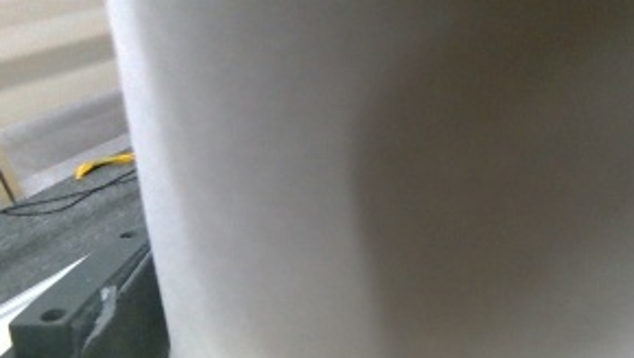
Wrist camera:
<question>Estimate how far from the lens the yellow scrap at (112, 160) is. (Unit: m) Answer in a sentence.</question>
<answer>From the viewpoint of this photo, the yellow scrap at (112, 160) is 1.63m away.</answer>
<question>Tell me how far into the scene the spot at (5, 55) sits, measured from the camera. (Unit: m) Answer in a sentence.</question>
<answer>The distance between the lens and the spot at (5, 55) is 1.27m.</answer>
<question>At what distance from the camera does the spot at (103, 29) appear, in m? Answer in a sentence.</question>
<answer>The camera sees the spot at (103, 29) at a depth of 1.46m.</answer>
